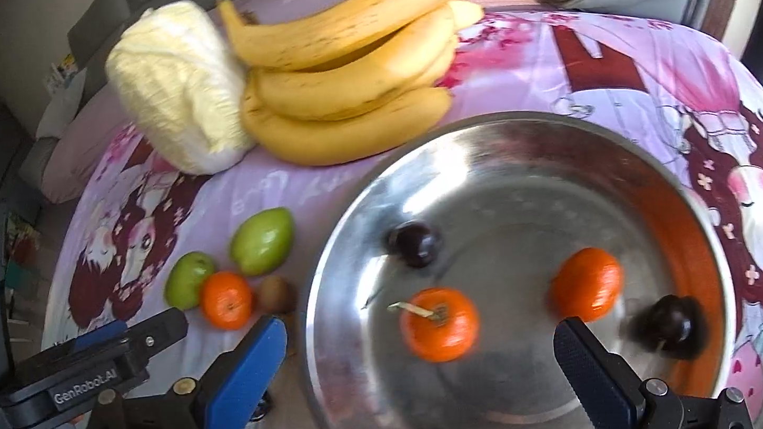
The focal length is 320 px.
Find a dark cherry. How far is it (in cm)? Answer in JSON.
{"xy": [415, 240], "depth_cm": 17.5}
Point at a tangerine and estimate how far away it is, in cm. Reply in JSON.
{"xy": [585, 289], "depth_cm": 13.2}
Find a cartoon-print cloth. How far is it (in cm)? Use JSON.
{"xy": [664, 85], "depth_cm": 20.8}
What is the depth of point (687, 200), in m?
0.133
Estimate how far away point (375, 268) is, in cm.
18.4
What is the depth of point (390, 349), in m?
0.167
